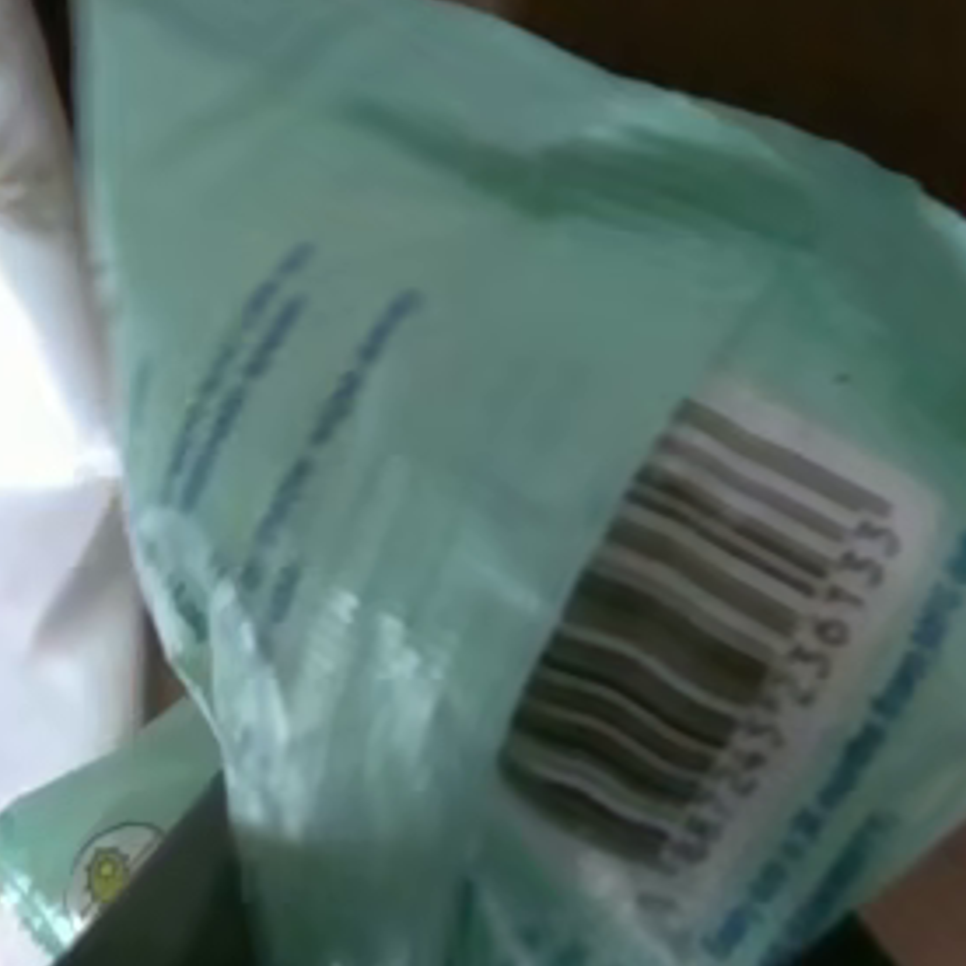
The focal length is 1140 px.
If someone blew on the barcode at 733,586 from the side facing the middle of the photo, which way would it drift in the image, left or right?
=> Right
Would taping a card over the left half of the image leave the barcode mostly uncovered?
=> Yes
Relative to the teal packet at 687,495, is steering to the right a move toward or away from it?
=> Toward
